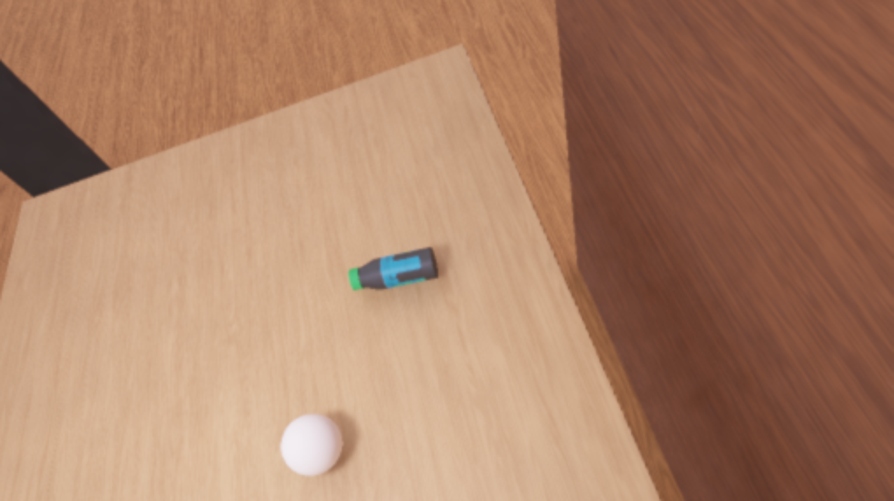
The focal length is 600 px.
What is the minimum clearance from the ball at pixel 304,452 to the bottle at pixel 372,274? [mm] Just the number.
177

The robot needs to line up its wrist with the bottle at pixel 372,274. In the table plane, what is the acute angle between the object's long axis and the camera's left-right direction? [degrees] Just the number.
5

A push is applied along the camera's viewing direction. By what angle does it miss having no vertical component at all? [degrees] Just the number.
53

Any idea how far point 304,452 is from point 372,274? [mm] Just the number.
240

